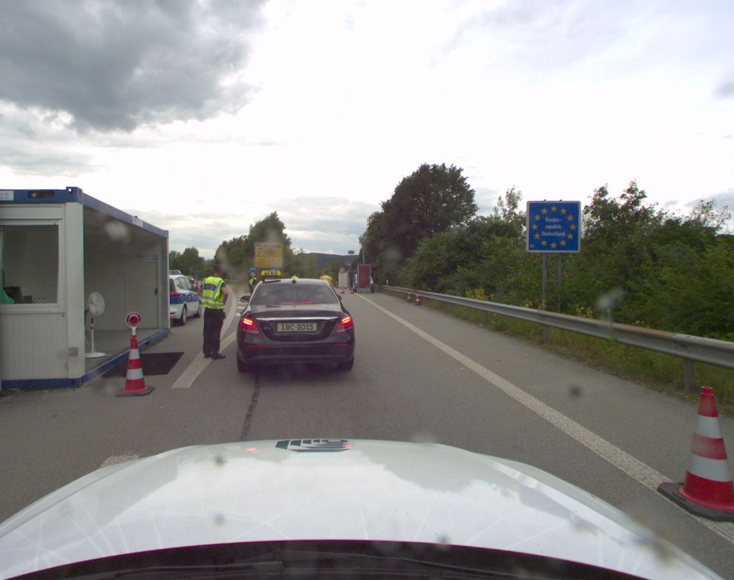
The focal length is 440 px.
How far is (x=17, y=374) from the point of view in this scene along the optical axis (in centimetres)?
556

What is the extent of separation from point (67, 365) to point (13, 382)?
74 centimetres

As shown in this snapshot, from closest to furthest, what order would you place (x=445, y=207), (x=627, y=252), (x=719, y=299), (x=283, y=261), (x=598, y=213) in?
(x=719, y=299) → (x=627, y=252) → (x=598, y=213) → (x=445, y=207) → (x=283, y=261)

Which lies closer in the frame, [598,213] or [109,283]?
[109,283]

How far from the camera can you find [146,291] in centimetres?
1140

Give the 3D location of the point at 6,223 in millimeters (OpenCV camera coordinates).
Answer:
(-5051, -914, 5483)

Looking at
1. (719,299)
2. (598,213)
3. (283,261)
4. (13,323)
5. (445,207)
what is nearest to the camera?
(13,323)

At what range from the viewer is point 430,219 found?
135 feet

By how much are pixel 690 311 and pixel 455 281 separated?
1436cm

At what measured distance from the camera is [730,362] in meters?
5.64

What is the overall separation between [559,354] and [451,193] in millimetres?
36014

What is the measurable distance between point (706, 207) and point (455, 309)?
7.87 meters

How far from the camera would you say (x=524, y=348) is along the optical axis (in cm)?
970

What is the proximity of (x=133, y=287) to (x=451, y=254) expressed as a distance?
16.9m

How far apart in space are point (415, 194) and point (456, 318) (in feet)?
89.2

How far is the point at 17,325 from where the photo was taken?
5563mm

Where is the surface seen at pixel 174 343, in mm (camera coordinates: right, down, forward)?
(-4436, 1219, 9616)

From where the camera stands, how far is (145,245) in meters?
11.3

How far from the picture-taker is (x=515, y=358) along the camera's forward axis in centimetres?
844

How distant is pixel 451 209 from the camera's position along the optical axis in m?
41.8

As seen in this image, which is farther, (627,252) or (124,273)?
(627,252)

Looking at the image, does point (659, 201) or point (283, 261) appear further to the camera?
point (283, 261)

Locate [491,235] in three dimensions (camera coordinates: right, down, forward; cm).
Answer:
(643, -292, 2451)
